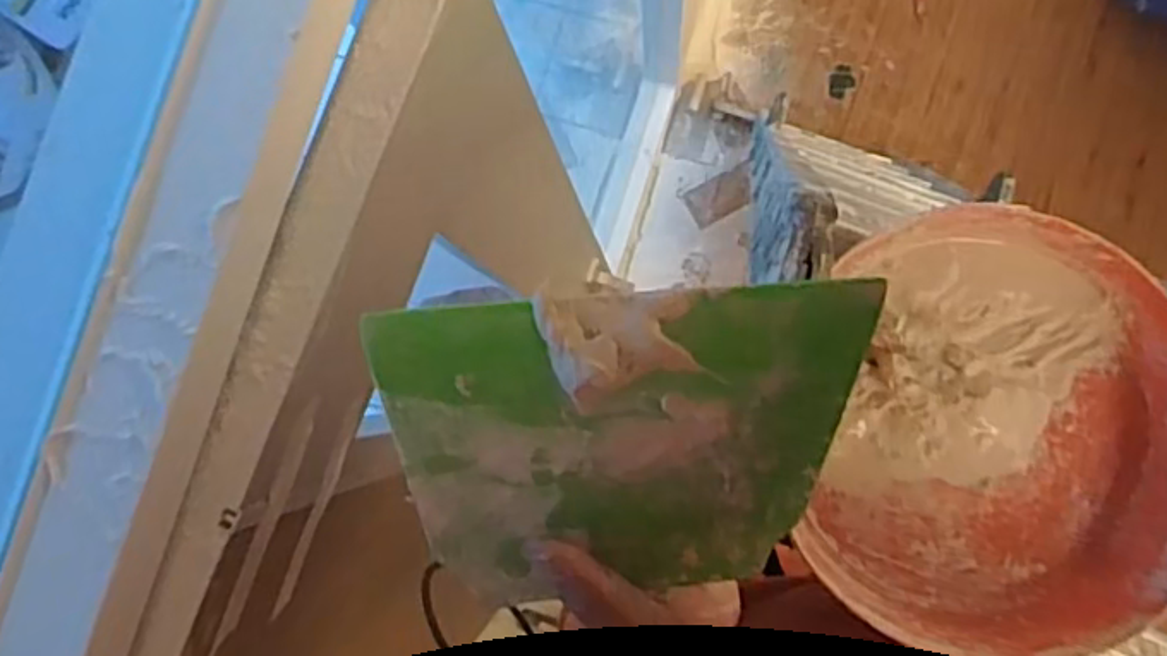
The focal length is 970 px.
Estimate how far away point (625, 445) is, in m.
0.335
